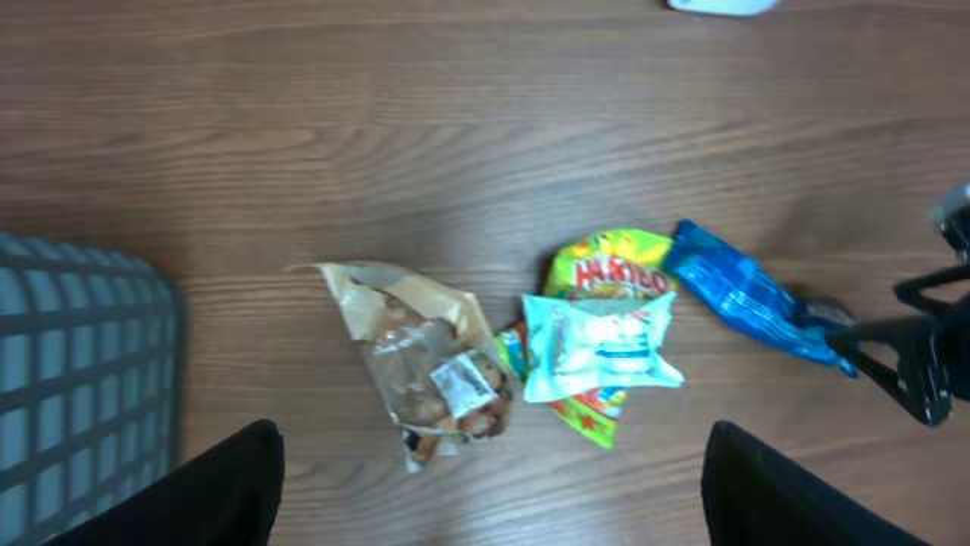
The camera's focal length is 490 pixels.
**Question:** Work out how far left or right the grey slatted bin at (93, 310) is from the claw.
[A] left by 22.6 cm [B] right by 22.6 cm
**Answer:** [A] left by 22.6 cm

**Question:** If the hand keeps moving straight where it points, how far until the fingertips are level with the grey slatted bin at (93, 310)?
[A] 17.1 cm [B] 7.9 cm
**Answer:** [A] 17.1 cm

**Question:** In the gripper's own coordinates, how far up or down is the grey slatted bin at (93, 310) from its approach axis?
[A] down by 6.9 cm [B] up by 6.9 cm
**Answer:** [A] down by 6.9 cm

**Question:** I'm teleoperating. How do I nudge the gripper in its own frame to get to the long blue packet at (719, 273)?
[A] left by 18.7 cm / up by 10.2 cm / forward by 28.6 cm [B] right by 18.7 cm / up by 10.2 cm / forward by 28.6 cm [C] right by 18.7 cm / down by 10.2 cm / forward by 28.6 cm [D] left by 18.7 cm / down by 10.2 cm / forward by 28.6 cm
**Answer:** [C] right by 18.7 cm / down by 10.2 cm / forward by 28.6 cm

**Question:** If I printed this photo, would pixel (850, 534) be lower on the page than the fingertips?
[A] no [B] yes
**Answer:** [B] yes

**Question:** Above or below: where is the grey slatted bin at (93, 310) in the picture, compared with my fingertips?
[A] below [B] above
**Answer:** [B] above

